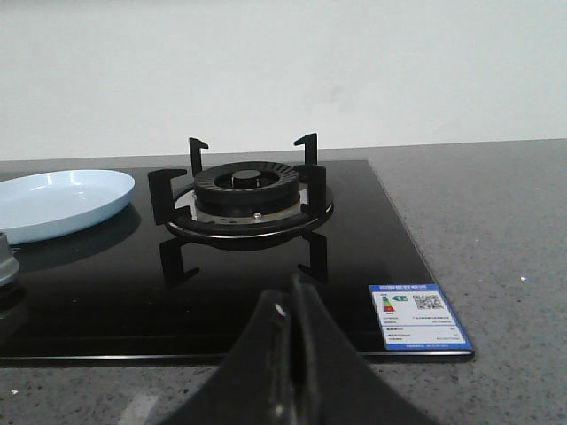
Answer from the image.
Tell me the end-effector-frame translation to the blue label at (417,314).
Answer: right by 79 mm, down by 86 mm, forward by 127 mm
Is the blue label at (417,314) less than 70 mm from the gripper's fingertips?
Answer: no
